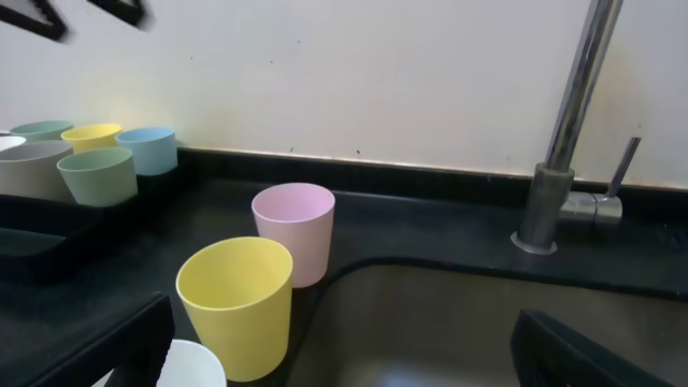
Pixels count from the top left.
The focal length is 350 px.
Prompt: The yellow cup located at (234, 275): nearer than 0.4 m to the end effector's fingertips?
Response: Yes

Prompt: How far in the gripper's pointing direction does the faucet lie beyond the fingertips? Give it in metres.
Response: 0.251 m

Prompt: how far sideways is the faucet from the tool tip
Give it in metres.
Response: 0.209 m right

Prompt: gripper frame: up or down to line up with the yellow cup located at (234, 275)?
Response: Down

